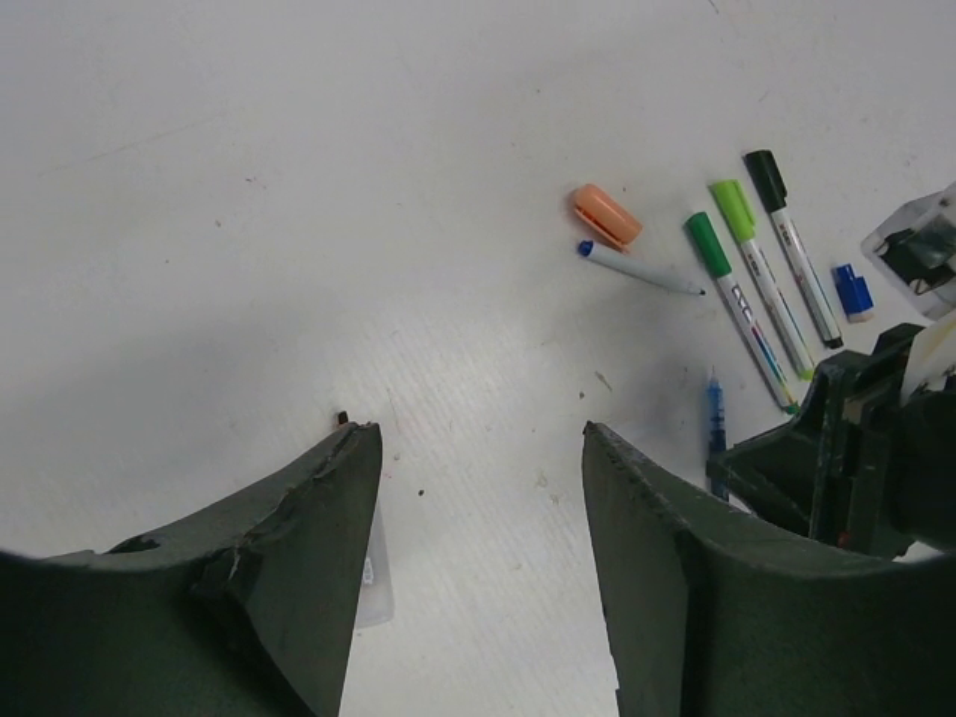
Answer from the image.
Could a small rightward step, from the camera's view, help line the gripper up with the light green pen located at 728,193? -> yes
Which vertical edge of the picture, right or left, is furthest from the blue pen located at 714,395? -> left
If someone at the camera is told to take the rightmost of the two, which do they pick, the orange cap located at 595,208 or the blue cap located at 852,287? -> the blue cap
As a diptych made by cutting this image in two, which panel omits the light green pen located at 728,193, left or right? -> left
